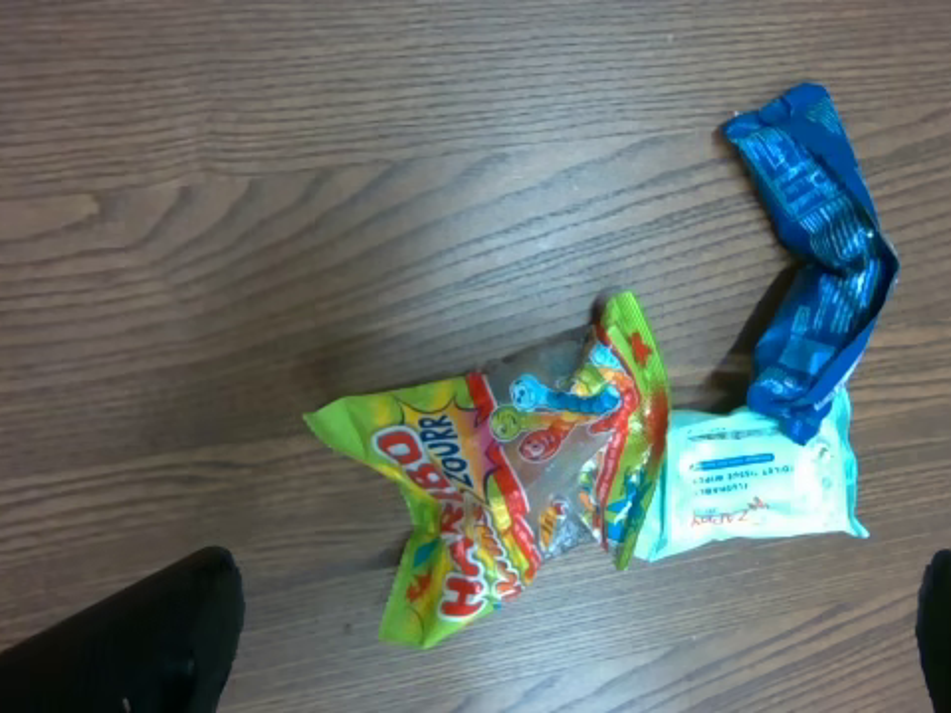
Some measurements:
sideways and up-down gripper shift to the blue wrapper at pixel x=791, y=139 - 4 inches right, then 1 inch up
left or right from the jaws to the packet at pixel x=751, y=486 - right
